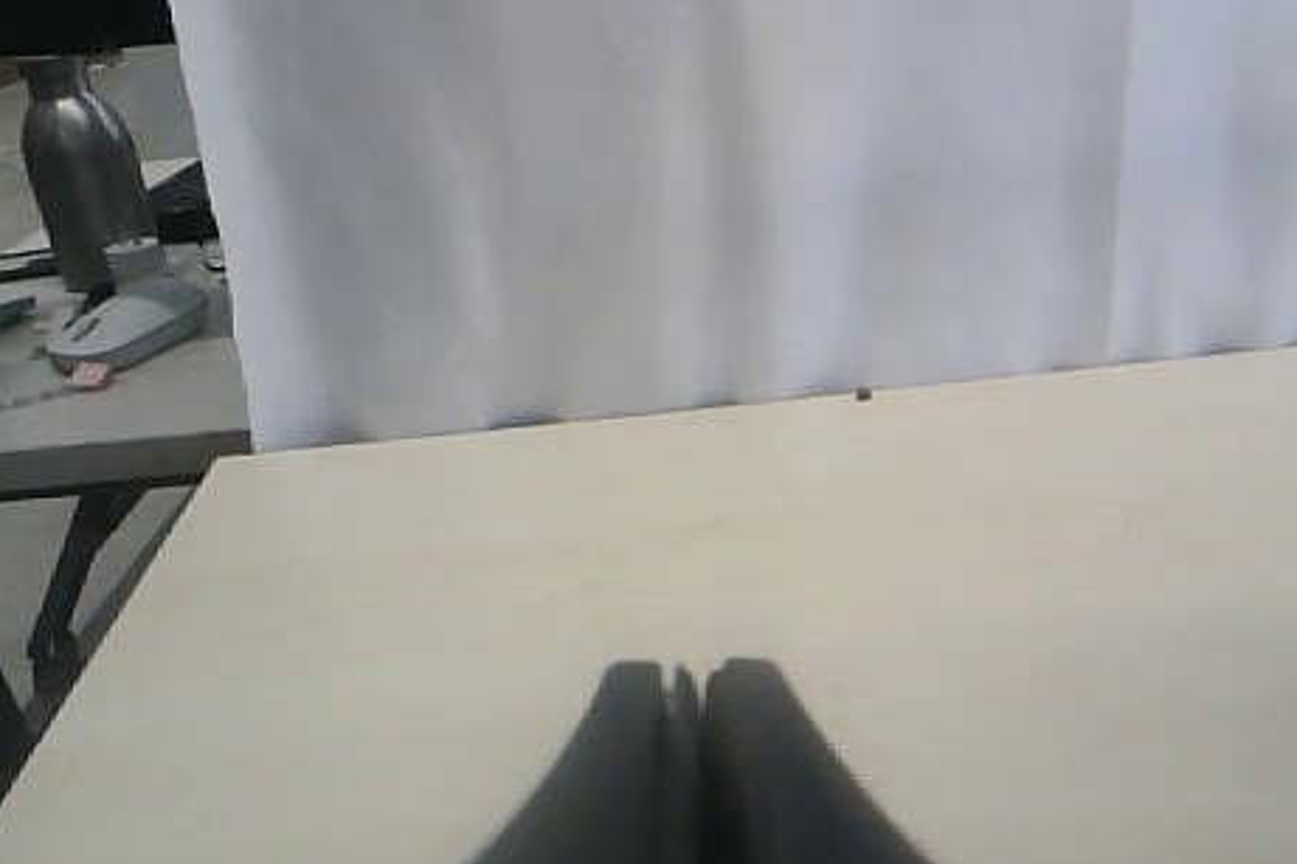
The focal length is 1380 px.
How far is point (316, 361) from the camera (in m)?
0.674
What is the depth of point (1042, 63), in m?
0.621
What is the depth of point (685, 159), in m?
0.630
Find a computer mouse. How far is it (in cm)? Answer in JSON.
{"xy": [156, 313], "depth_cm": 93.0}
